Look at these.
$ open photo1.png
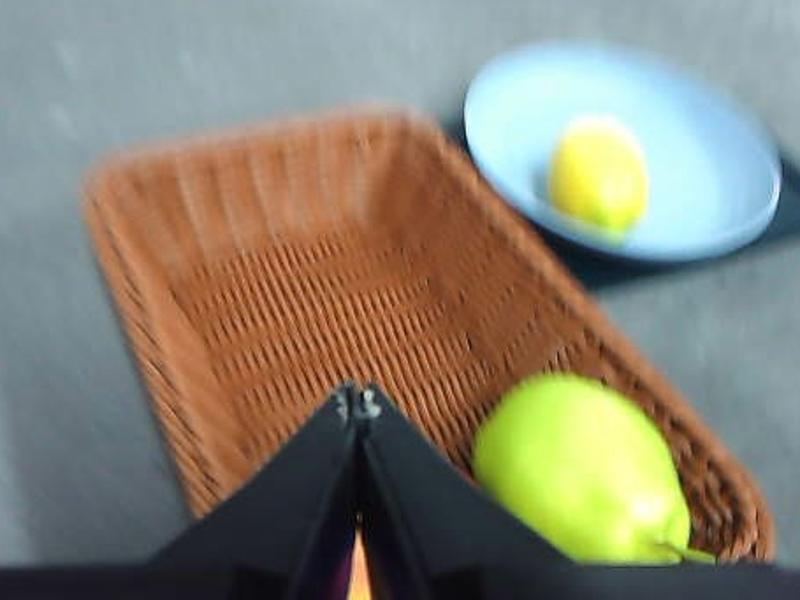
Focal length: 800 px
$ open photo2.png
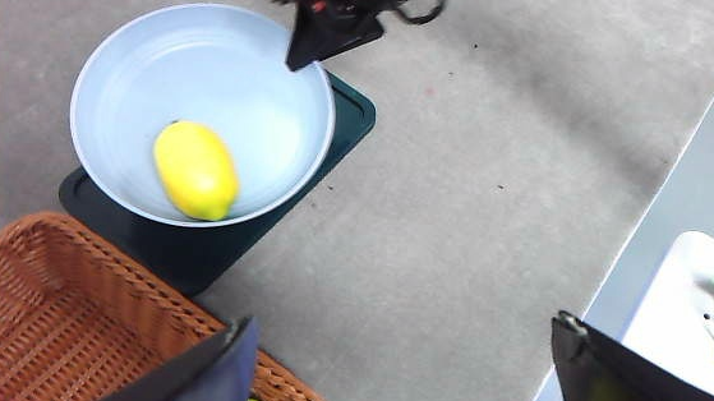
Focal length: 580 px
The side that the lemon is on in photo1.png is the right.
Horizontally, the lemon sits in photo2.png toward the left.
